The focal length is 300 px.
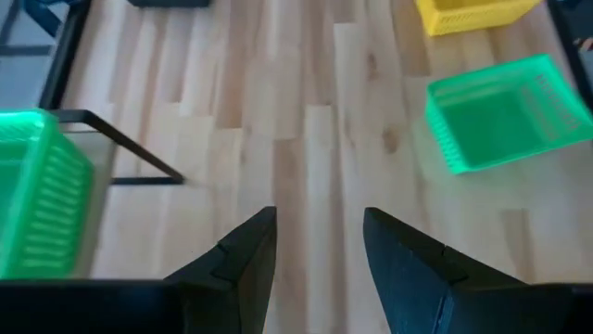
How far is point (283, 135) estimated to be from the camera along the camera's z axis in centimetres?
40.2

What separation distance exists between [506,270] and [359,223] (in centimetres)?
16.8

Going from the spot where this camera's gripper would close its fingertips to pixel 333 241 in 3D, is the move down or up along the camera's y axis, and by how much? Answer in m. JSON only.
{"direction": "down", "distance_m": 0.065}

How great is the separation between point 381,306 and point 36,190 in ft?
1.045

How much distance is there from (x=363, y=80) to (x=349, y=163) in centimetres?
12.8

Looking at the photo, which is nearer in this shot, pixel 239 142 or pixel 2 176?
pixel 2 176

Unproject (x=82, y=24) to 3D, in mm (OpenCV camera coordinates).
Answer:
(-355, -238, 486)

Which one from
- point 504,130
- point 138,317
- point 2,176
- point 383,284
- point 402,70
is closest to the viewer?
point 138,317

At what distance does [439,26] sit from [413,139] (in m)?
0.170

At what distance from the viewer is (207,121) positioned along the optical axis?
0.417 meters

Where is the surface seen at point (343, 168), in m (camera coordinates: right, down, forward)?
(0.056, -0.002, 0.381)

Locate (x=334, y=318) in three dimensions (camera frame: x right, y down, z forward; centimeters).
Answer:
(3.9, 16.1, 32.5)

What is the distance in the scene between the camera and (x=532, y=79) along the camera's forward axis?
0.368m

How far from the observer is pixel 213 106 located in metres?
0.424

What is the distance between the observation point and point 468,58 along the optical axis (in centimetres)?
42.3

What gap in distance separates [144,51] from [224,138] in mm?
209

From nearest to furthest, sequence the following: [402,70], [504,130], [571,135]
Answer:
[571,135]
[504,130]
[402,70]

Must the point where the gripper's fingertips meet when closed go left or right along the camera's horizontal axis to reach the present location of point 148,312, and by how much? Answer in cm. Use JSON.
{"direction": "left", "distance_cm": 2.7}

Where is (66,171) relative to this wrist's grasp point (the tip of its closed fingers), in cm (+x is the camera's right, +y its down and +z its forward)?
(-17.2, -1.8, 9.7)

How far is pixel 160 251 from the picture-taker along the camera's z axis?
1.182 feet

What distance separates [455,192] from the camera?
36.1 cm

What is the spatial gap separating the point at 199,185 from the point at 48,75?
11.65 inches

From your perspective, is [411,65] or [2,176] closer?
[2,176]

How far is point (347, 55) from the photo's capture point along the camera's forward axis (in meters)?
0.438

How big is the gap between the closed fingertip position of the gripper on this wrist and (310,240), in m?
0.253

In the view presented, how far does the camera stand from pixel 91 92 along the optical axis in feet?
1.456
